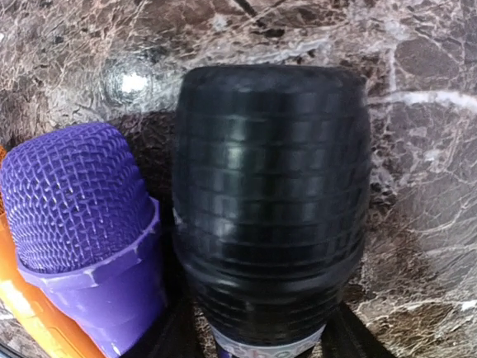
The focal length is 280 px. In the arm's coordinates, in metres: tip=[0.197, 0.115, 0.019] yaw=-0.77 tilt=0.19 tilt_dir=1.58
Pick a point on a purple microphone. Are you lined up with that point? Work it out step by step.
Purple microphone: at (78, 207)
Spot straight below the gripper: (261, 291)
Error right in the image ≈ -0.036 m
Error up in the image ≈ 0.053 m
Image right, in the arm's axes = (cos(yaw), sin(yaw)) = (cos(-0.77), sin(-0.77)) = (0.718, -0.696)
Image up, in the arm's axes = (-sin(yaw), cos(yaw)) = (0.696, 0.718)
Move = error right × image right + error up × image up = -0.036 × (0.718, -0.696) + 0.053 × (0.696, 0.718) = (0.011, 0.063) m
Target = tip + move = (0.197, 0.115) + (0.011, 0.063) = (0.208, 0.178) m
Length of the move = √(0.011² + 0.063²) = 0.064 m
Lined up (within 0.02 m)? 0.064 ≥ 0.02, so no
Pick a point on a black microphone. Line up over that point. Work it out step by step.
Black microphone: at (268, 207)
Spot straight below the gripper: (261, 291)
Error right in the image ≈ 0.007 m
Error up in the image ≈ 0.056 m
Image right, in the arm's axes = (cos(yaw), sin(yaw)) = (cos(-0.77), sin(-0.77)) = (0.718, -0.696)
Image up, in the arm's axes = (-sin(yaw), cos(yaw)) = (0.696, 0.718)
Move = error right × image right + error up × image up = 0.007 × (0.718, -0.696) + 0.056 × (0.696, 0.718) = (0.044, 0.035) m
Target = tip + move = (0.197, 0.115) + (0.044, 0.035) = (0.241, 0.150) m
Length of the move = √(0.044² + 0.035²) = 0.056 m
Lined up to begin with (within 0.02 m)? 0.056 ≥ 0.02, so no
